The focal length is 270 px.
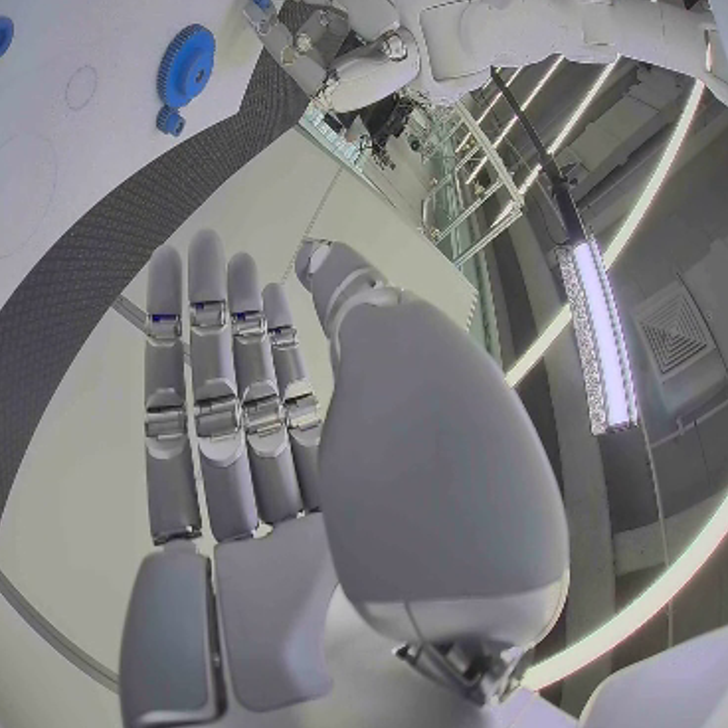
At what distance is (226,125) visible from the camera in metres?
0.272

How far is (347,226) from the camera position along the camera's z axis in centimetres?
109.4

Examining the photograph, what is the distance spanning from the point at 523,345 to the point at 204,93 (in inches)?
108.12

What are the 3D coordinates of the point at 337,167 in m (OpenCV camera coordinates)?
(-0.115, -0.707, 1.059)

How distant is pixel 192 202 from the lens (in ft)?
1.038

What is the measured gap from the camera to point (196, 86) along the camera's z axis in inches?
5.74

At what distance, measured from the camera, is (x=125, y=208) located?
0.171 metres

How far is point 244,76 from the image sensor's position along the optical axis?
22.3cm

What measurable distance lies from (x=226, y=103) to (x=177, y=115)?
0.385ft

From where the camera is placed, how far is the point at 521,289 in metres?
2.460

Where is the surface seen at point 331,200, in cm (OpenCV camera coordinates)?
(-13.8, -56.5, 105.8)

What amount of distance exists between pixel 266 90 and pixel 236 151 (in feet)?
0.326

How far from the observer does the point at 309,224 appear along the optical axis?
102.7 centimetres

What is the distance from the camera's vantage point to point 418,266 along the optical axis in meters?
1.258

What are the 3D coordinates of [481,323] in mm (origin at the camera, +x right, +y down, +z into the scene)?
(1231, -330, 2612)
